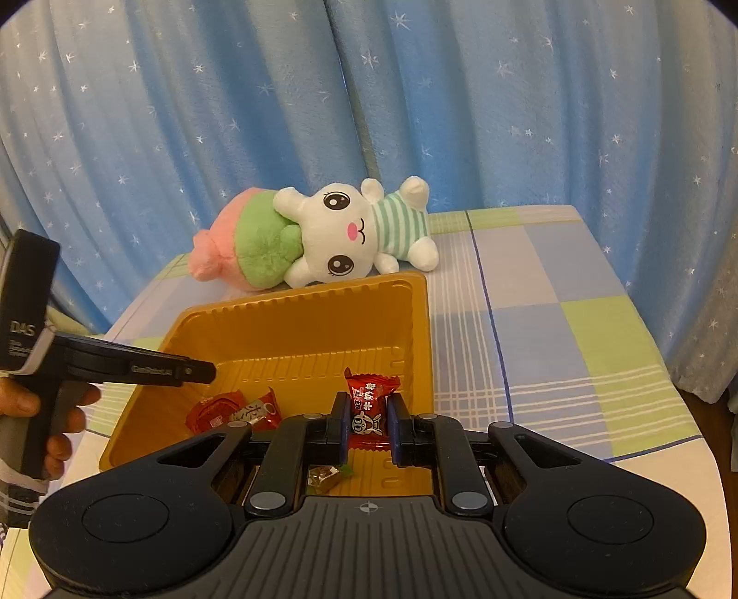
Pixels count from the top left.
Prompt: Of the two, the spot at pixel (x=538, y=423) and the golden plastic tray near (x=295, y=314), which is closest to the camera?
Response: The nearer one is the spot at pixel (x=538, y=423).

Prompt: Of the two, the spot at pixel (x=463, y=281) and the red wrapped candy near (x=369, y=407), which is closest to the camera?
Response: The nearer one is the red wrapped candy near (x=369, y=407).

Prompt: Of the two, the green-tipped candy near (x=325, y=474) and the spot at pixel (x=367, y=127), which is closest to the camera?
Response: The nearer one is the green-tipped candy near (x=325, y=474).

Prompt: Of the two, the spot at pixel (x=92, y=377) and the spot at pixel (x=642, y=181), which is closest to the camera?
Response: The nearer one is the spot at pixel (x=92, y=377).

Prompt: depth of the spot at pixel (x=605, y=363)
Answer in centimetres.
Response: Approximately 25.0 cm.

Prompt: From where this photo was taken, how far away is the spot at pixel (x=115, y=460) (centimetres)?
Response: 22.1 cm, roughly.

